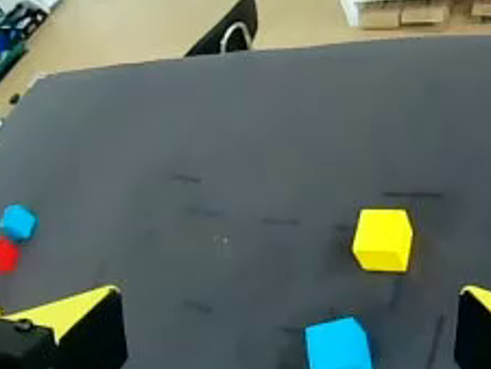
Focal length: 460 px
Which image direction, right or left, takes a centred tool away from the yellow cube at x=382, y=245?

left

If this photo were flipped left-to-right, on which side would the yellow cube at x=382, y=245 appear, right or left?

left

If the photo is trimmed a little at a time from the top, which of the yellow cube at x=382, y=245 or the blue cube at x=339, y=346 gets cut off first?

the yellow cube

